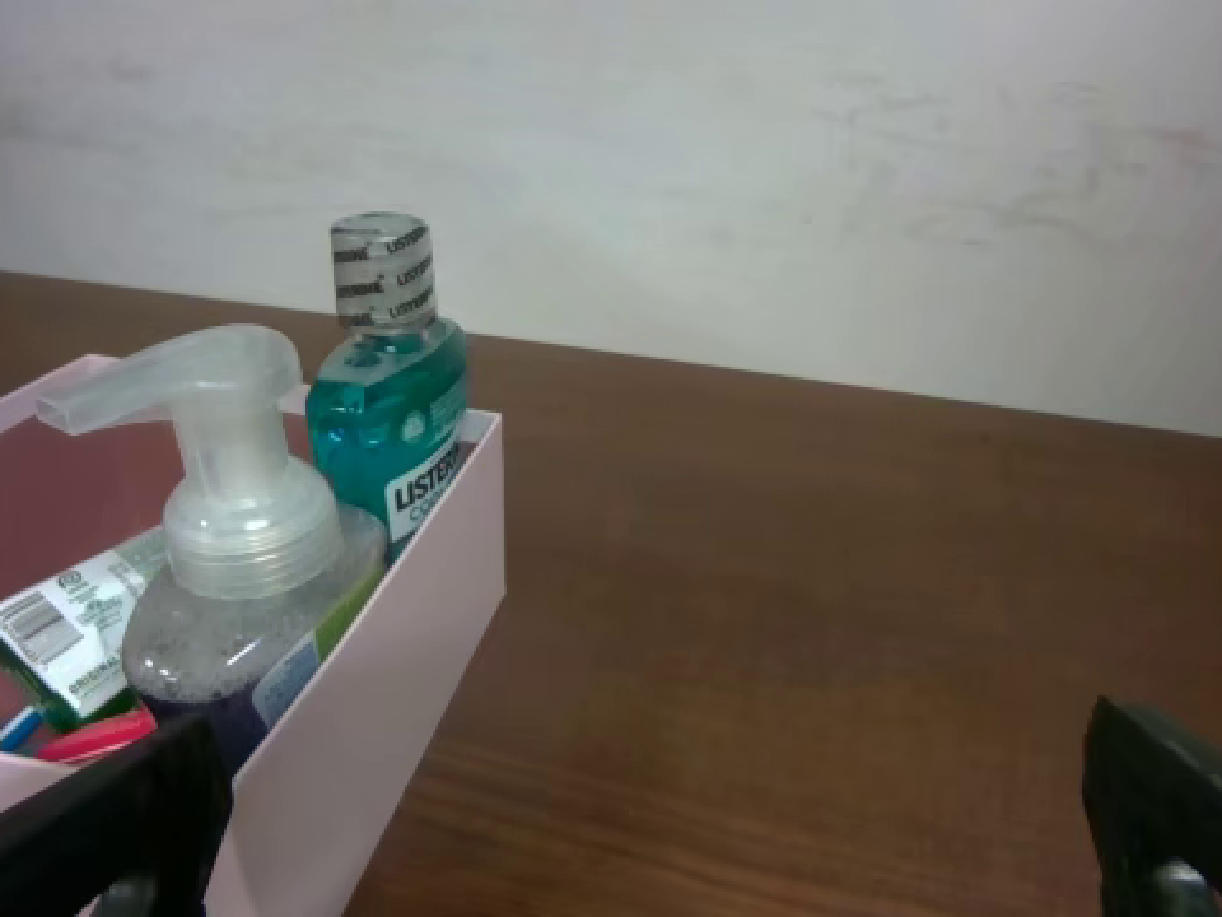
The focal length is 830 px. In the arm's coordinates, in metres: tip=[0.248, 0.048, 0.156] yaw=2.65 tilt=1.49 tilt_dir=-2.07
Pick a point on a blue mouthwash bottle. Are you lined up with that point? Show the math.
Blue mouthwash bottle: pixel (388, 411)
Where the gripper would land if lowered vertically: below the image
Error right in the image ≈ -0.074 m
Error up in the image ≈ 0.174 m
Image right, in the arm's axes = (cos(yaw), sin(yaw)) = (cos(2.65), sin(2.65)) = (-0.882, 0.472)
Image up, in the arm's axes = (-sin(yaw), cos(yaw)) = (-0.472, -0.882)
Move = error right × image right + error up × image up = -0.074 × (-0.882, 0.472) + 0.174 × (-0.472, -0.882) = (-0.017, -0.188) m
New position = tip + move = (0.248, 0.048) + (-0.017, -0.188) = (0.231, -0.140) m
Length of the move = √((-0.017)² + (-0.188)²) = 0.189 m
Lined up (within 0.02 m)? 0.189 ≥ 0.02, so no
